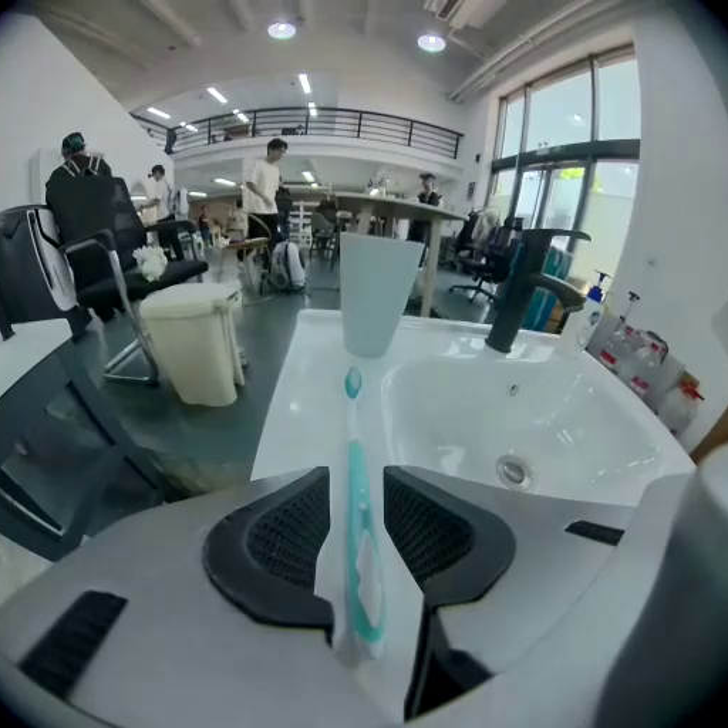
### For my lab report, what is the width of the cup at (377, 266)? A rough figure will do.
6 cm

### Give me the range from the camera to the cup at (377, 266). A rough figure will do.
17 cm

